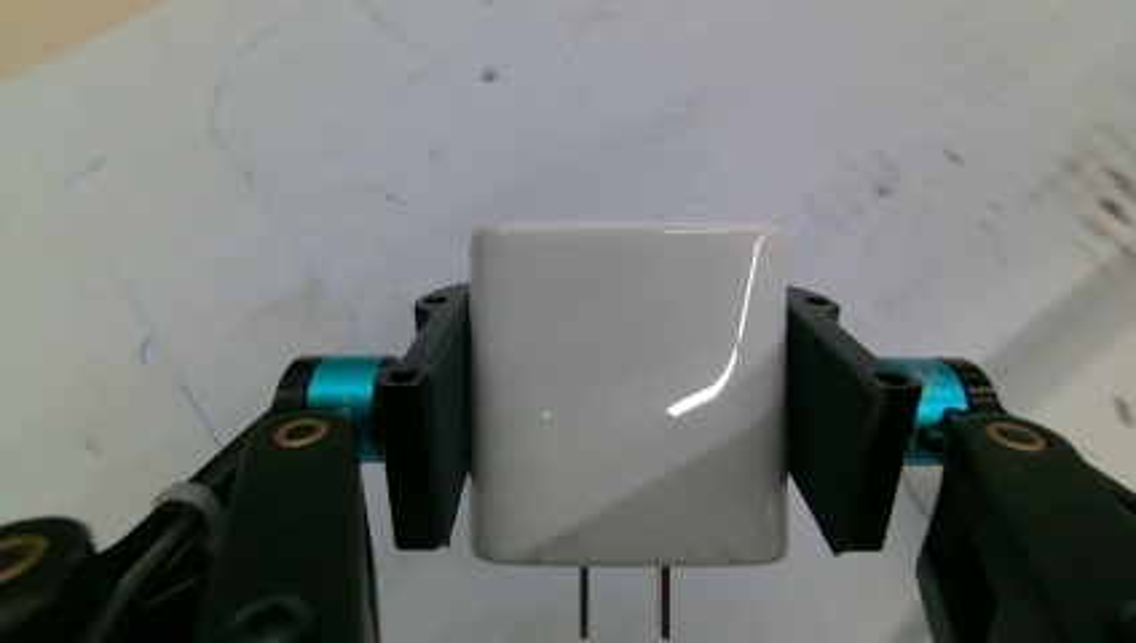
Any idea how wide the little white charger block is, in cm? Round it.
5 centimeters
